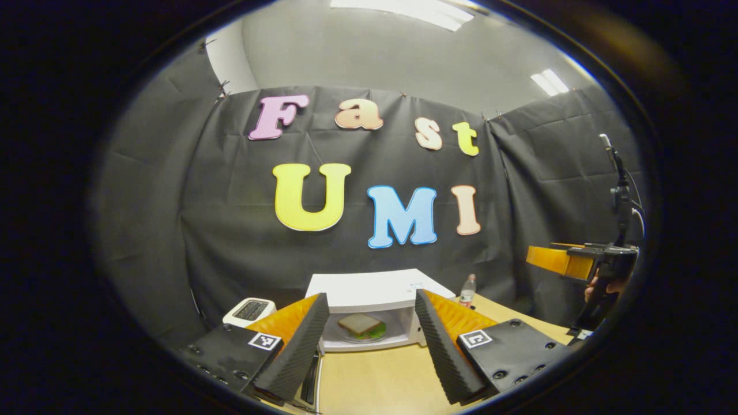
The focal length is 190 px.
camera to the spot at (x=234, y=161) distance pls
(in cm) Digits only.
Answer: 66.8
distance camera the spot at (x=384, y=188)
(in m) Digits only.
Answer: 0.886
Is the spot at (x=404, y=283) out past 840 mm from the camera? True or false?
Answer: false
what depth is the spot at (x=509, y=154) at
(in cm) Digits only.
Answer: 98.0
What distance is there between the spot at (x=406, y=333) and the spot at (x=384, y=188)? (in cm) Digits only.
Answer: 72.3
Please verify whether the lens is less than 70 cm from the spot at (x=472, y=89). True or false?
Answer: false
